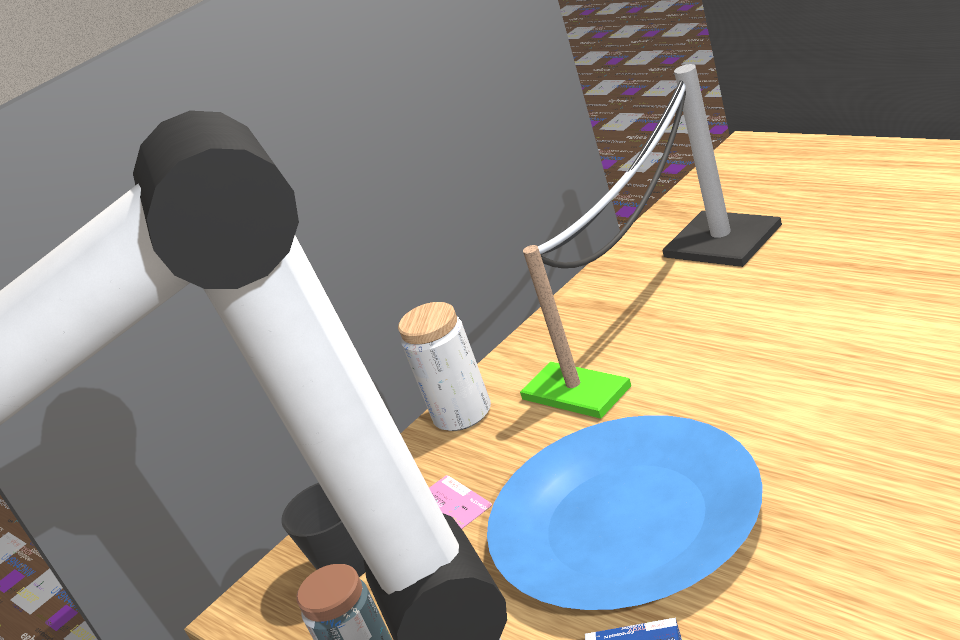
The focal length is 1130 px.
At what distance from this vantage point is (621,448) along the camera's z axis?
1170 millimetres

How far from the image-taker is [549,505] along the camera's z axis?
1.14 metres

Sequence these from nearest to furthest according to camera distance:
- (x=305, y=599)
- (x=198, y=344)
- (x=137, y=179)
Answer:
(x=137, y=179) < (x=305, y=599) < (x=198, y=344)

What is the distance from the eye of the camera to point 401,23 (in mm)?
1637

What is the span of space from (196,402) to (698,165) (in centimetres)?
71.8

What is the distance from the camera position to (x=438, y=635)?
783 mm

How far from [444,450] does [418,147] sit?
0.59 m

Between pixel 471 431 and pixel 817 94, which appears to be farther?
pixel 817 94

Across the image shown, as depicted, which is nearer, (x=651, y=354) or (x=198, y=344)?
(x=651, y=354)

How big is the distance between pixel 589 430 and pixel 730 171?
620 millimetres

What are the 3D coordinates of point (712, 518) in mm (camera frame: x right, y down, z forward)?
(217, 185, 1050)

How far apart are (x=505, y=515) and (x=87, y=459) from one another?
22.41 inches

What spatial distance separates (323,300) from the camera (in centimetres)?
68.6

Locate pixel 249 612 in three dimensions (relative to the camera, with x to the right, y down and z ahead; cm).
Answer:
(-23.4, 29.7, 114.5)

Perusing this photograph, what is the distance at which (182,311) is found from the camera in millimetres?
1446

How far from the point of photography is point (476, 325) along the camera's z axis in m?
1.85

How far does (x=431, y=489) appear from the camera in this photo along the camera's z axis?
4.018 feet

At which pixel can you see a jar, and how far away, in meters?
(444, 366), 1.252 meters
